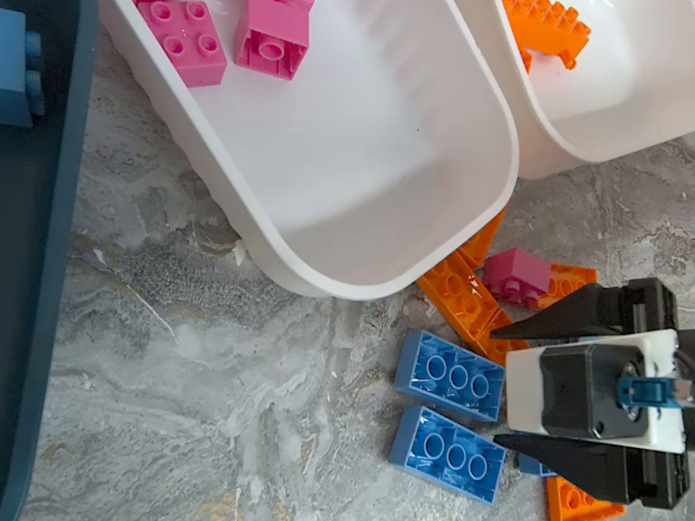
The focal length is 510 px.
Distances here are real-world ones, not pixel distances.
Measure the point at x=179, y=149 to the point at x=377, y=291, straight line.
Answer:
Looks like 12.5 centimeters.
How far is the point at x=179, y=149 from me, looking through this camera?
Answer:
It's 27.6 centimeters away.
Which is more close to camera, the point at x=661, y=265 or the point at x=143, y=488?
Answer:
The nearer one is the point at x=143, y=488.
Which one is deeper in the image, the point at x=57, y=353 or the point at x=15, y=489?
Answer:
The point at x=57, y=353 is more distant.
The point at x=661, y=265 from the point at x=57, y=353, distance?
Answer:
approx 44.7 centimeters
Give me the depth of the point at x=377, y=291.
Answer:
Looks like 22.9 centimeters.
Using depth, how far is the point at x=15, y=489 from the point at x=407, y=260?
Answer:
Around 16.8 centimeters, point to point.
